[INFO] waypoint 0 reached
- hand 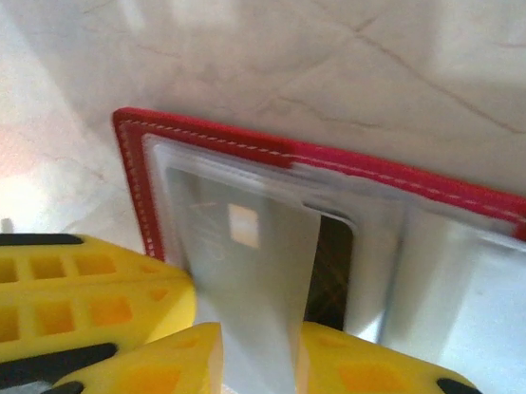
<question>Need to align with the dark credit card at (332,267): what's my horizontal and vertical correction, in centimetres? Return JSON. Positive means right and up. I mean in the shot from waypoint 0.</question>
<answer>{"right_cm": 1.6, "up_cm": 2.4}</answer>
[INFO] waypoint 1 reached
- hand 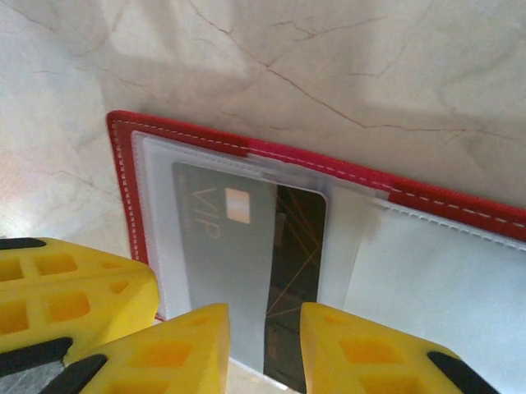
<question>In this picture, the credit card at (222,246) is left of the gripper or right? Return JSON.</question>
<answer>{"value": "left"}</answer>
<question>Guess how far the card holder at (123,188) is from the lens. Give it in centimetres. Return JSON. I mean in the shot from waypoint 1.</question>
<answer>{"value_cm": 13.4}</answer>
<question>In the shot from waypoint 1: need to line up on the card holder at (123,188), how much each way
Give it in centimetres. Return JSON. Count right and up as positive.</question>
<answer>{"right_cm": -5.8, "up_cm": 1.7}</answer>
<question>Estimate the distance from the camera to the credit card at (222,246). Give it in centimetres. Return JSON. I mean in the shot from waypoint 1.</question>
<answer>{"value_cm": 11.7}</answer>
